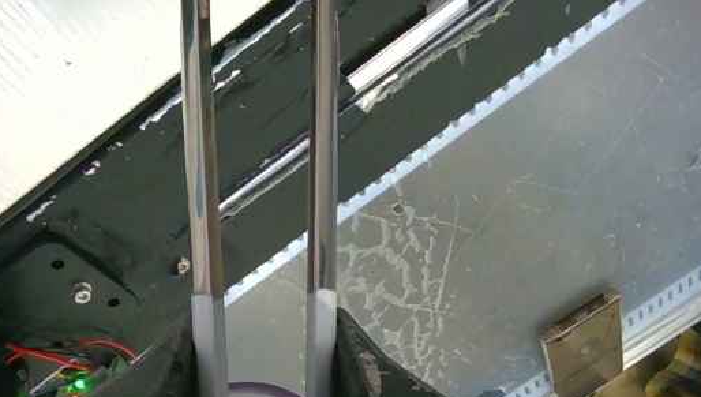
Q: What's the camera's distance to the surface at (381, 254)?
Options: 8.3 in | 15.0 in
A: 15.0 in
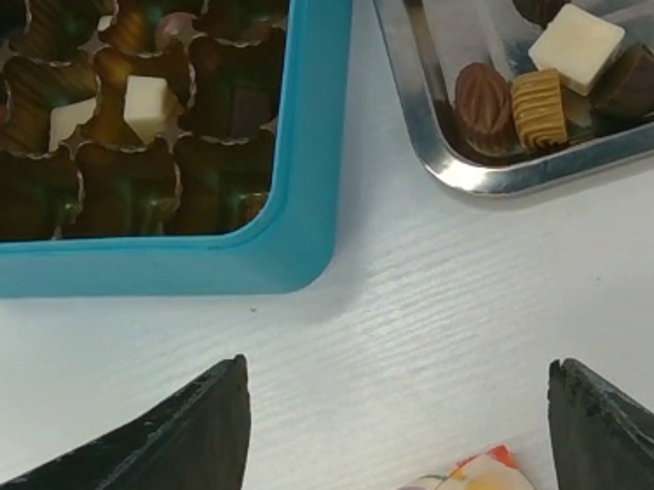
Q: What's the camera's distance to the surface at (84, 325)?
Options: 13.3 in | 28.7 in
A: 13.3 in
